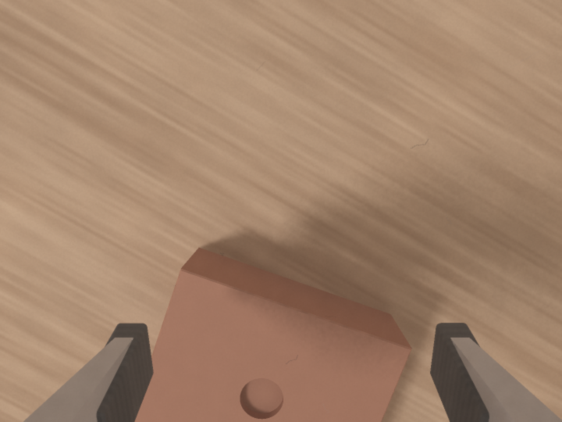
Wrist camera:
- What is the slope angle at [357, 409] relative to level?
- Around 0 degrees
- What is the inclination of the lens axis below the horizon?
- Around 82 degrees
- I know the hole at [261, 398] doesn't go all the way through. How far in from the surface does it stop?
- Around 0.4cm
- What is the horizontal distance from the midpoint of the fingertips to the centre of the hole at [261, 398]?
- Around 3.7cm
